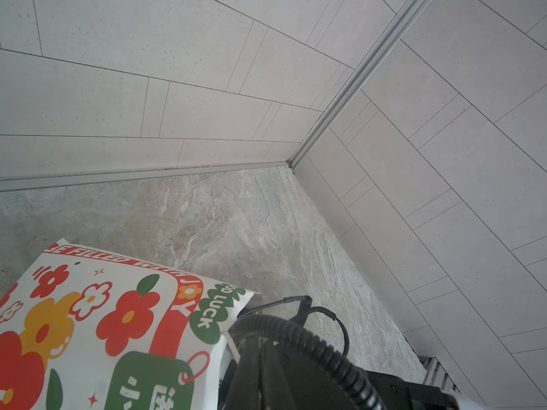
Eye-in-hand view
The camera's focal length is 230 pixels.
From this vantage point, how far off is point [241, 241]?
21.1 inches
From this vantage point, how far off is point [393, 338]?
25.3 inches
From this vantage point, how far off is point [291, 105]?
25.8 inches
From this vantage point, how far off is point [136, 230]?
16.3 inches
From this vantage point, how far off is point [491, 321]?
23.7 inches
